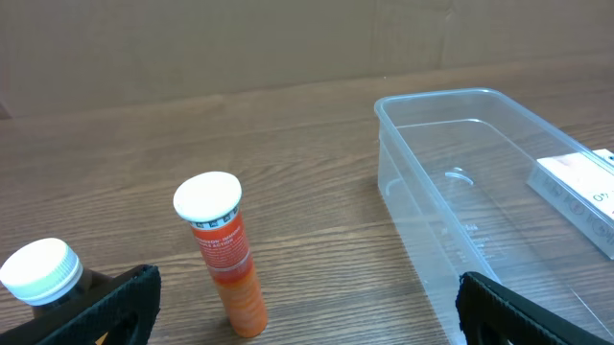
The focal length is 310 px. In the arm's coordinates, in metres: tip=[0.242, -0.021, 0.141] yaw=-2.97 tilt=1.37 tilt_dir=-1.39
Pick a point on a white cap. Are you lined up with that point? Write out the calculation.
White cap: at (40, 273)
Where the gripper would land, going straight down: below the picture
Offset right in the picture ≈ -0.137 m
Offset up in the picture ≈ 0.036 m
Picture right, in the arm's axes = (cos(yaw), sin(yaw)) = (cos(-2.97), sin(-2.97)) = (-0.985, -0.171)
Picture up, in the arm's axes = (-sin(yaw), cos(yaw)) = (0.171, -0.985)
Move = offset right × picture right + offset up × picture up = -0.137 × (-0.985, -0.171) + 0.036 × (0.171, -0.985) = (0.141, -0.012) m
New position = tip + move = (0.242, -0.021) + (0.141, -0.012) = (0.383, -0.033) m
Distance to move = √(0.141² + (-0.012)²) = 0.142 m
Lined up (within 0.02 m)? 0.142 ≥ 0.02, so no
